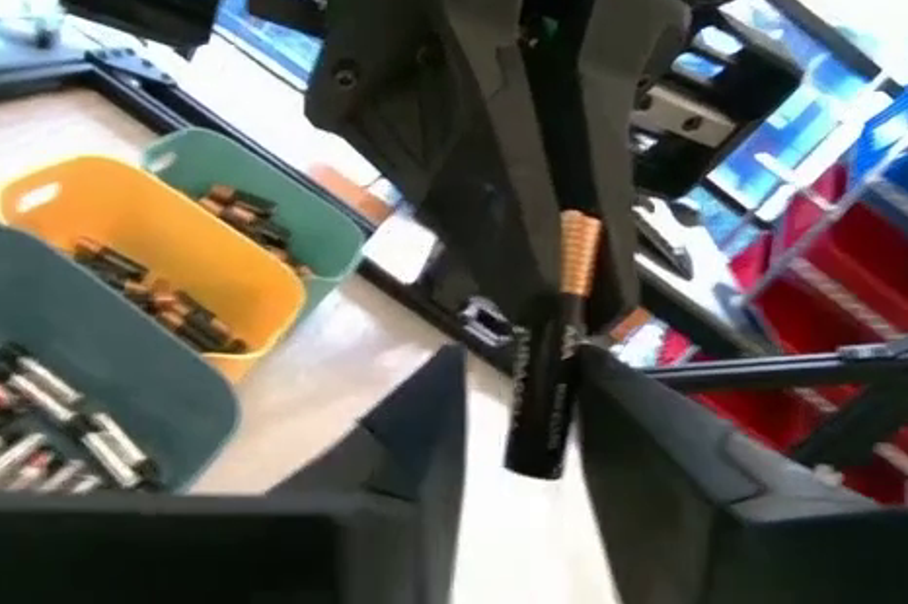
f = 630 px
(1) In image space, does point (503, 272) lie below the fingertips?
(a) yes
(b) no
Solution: (b) no
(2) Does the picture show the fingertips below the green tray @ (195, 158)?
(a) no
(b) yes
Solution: (b) yes
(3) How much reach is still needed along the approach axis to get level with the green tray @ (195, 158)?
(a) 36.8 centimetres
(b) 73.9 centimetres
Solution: (a) 36.8 centimetres
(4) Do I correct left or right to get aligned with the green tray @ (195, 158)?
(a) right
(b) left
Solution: (b) left
